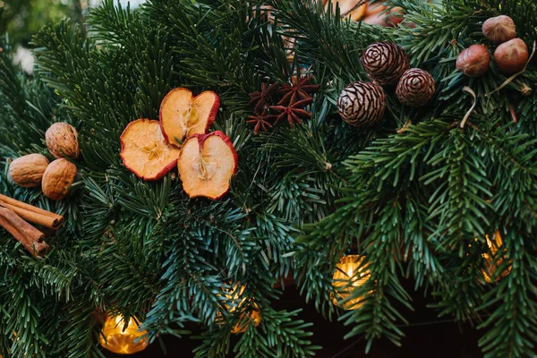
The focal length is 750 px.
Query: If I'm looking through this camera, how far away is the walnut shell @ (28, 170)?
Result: The camera is 0.714 m from the walnut shell @ (28, 170).
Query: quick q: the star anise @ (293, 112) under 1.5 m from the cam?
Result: yes
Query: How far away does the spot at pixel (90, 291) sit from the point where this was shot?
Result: Approximately 0.652 m.
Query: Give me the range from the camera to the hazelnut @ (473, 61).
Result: Around 0.585 m.
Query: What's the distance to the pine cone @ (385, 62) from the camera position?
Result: 0.610 m.
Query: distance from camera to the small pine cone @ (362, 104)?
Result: About 0.603 m from the camera.
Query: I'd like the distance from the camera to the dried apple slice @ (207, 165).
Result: Its depth is about 0.639 m.
